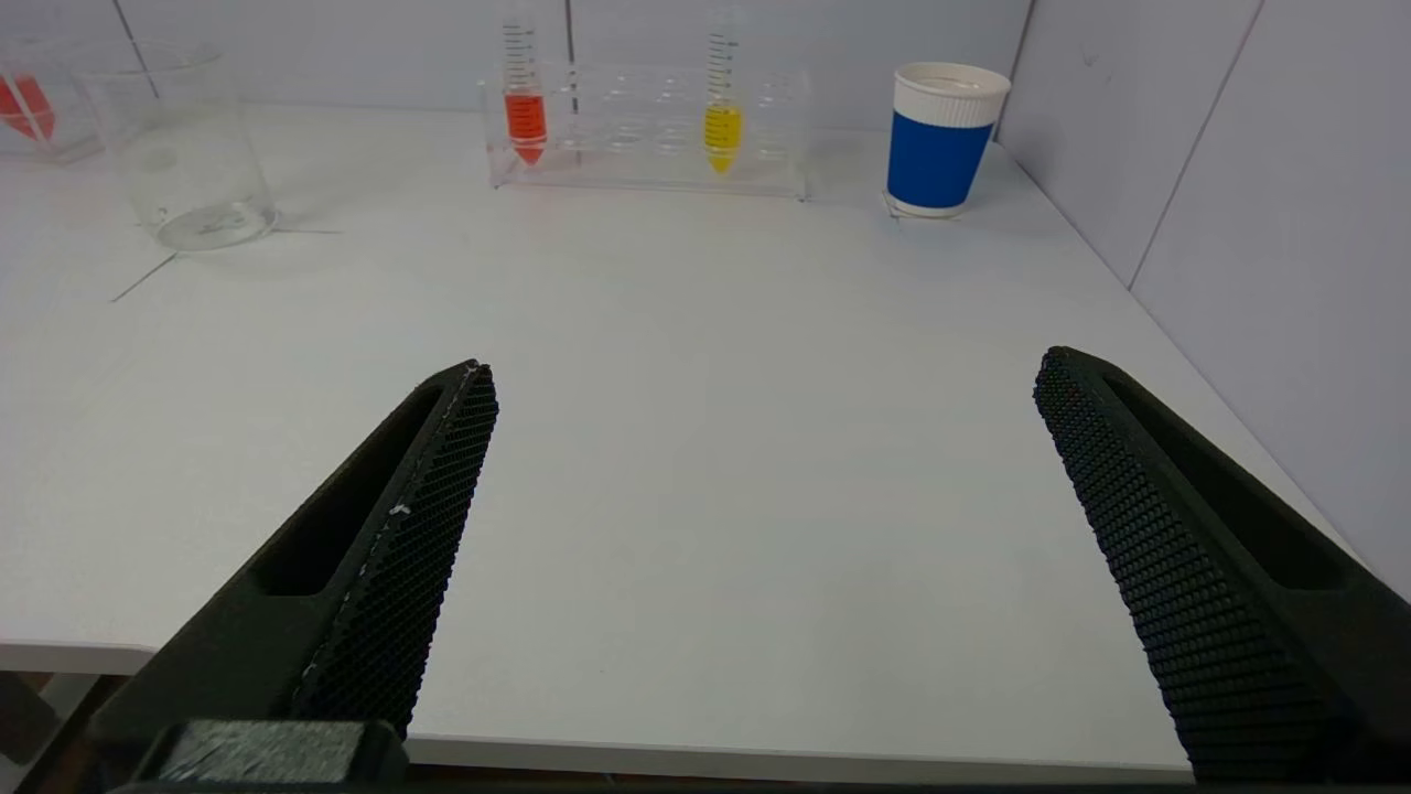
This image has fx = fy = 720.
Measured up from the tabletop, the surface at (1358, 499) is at 1.5 cm.
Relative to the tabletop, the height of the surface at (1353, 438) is 3.2 cm.
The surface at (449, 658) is 0.0 cm above the tabletop.
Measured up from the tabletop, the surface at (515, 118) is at 4.8 cm.
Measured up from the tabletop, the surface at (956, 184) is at 2.7 cm.
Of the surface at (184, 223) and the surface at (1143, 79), the surface at (184, 223) is lower.
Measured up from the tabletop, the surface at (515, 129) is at 4.0 cm.
